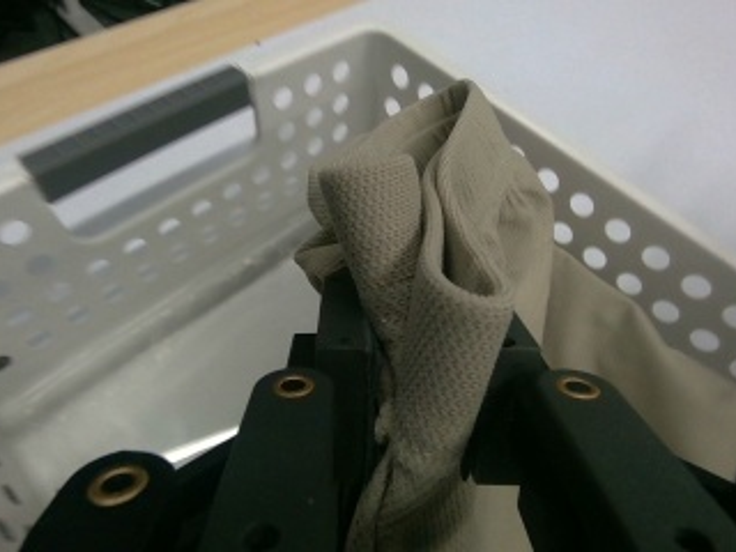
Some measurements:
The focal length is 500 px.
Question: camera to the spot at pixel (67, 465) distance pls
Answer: 7.0 inches

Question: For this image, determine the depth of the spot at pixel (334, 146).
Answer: 9.2 inches

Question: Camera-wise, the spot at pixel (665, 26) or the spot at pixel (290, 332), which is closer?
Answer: The spot at pixel (290, 332)

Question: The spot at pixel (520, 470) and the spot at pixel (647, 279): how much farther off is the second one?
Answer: 4.0 inches

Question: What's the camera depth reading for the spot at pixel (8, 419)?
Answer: 7.2 inches

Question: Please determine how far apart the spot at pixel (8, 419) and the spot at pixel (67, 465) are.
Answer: 1.2 inches

